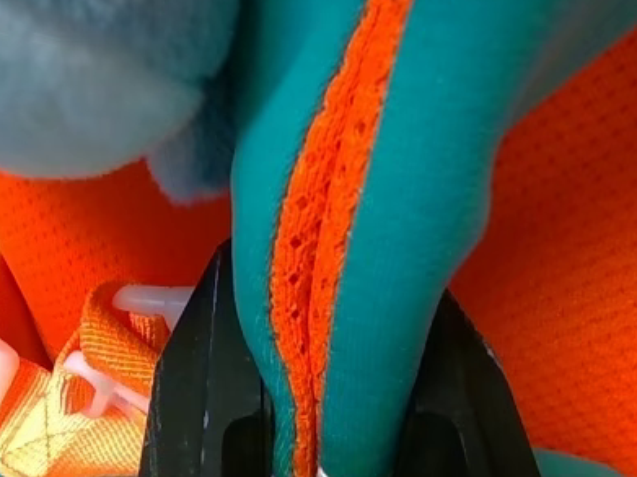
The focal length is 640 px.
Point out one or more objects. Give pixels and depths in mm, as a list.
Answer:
- backpack (375, 148): 67 mm

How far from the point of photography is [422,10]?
0.199ft

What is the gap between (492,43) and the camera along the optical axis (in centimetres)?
6.1

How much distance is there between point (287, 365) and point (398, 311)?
1.6 centimetres

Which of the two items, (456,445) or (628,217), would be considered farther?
(628,217)

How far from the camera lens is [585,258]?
0.381ft

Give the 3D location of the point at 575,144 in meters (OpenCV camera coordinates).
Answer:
(0.041, -0.015, 0.106)

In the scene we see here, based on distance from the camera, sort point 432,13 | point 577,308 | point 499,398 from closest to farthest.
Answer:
point 432,13 → point 499,398 → point 577,308

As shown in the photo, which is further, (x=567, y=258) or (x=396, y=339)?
(x=567, y=258)

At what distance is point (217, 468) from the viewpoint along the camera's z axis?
7.6cm

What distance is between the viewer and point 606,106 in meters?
0.104

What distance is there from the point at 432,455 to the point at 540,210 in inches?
1.89

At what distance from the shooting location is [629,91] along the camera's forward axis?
10.3 cm

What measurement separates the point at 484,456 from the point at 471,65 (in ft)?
0.150

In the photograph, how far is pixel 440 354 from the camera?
8.9 cm

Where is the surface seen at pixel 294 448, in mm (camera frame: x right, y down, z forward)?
(-3, 27, 84)

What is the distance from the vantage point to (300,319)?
77mm

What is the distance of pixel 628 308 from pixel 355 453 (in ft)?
0.210
